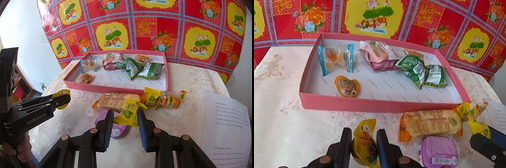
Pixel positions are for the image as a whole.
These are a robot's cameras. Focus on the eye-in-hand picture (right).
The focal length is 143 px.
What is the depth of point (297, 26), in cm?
25.0
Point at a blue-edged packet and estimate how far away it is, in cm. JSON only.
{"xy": [335, 59], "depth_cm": 22.2}
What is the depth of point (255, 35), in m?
0.242
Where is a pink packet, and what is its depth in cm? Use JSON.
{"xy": [380, 54], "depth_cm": 24.0}
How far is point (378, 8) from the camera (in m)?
0.238
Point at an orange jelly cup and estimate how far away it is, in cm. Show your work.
Position in the image: (347, 86)
Endpoints: (334, 84), (359, 91)
Apparent size = √((359 − 334)² + (91 − 84)²) = 26 px
Actual size ≈ 3.7 cm
Depth = focal length × actual size ÷ apparent size = 143 × 3.7 ÷ 26 = 20.4 cm
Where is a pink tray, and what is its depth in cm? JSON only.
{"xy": [380, 101], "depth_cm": 17.4}
